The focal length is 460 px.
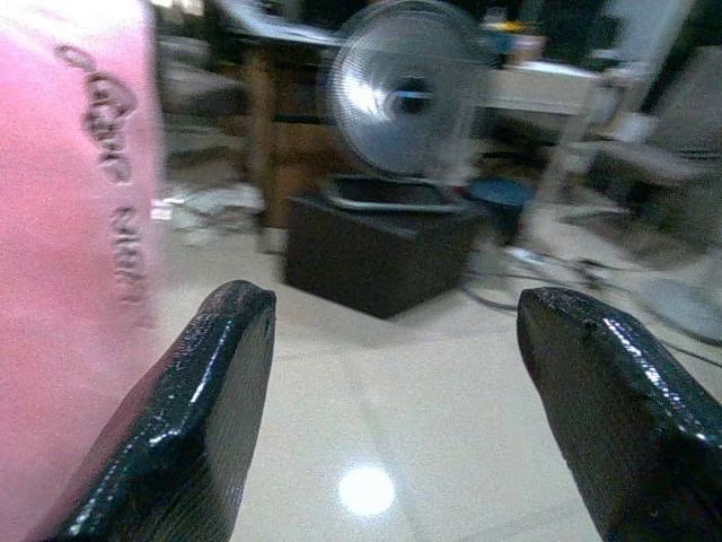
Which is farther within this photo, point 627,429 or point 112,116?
point 112,116

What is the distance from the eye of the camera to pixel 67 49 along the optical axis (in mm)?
207

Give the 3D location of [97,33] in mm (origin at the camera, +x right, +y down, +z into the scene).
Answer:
(-125, -111, 218)

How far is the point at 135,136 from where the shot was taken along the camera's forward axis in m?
0.236

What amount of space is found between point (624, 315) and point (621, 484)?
0.085 feet

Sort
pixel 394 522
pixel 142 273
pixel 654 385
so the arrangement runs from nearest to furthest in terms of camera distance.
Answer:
pixel 654 385 < pixel 142 273 < pixel 394 522

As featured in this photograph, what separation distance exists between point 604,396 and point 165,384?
0.064 metres

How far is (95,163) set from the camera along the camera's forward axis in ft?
0.717

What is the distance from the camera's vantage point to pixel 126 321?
9.60 inches

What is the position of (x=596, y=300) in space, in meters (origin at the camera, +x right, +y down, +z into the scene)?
(0.042, 0.006, 0.081)

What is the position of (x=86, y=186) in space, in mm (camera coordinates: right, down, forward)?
(-130, -38, 218)

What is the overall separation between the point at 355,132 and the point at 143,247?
0.967 meters

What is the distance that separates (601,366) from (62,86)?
0.239 meters

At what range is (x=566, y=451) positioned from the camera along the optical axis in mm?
84

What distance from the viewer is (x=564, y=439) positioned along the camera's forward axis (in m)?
0.085

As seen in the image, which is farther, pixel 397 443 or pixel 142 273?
pixel 397 443

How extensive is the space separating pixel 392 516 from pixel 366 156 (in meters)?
0.816

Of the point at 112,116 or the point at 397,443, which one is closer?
the point at 112,116

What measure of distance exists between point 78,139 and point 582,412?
23.3cm

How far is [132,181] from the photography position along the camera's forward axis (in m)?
0.239

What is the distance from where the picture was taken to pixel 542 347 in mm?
92

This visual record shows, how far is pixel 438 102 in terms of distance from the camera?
45.29 inches

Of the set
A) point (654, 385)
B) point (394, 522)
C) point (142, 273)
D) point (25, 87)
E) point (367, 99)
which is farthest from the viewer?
point (367, 99)
